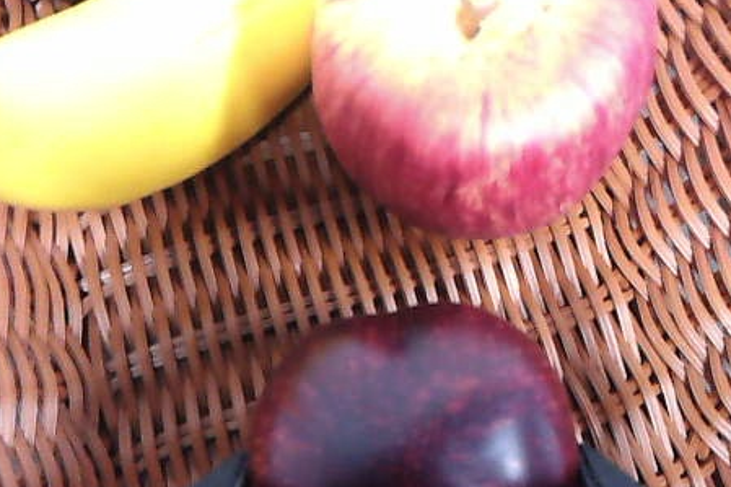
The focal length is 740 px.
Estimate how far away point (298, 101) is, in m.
0.195
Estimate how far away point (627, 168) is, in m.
0.181
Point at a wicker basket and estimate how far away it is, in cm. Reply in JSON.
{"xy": [730, 310], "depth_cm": 16.2}
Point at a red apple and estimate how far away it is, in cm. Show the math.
Location: (485, 56)
Edge pixels: (313, 69), (653, 69)
Span in pixels = 653 − 313 = 340 px
Physical span ≈ 6.3 cm
Distance = focal length × physical span ÷ span in pixels = 740 × 6.3 ÷ 340 = 13.7 cm
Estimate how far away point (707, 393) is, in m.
0.171
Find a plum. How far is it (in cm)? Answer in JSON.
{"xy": [412, 471], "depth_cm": 10.2}
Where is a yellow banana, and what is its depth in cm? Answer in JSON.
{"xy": [113, 96], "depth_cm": 13.8}
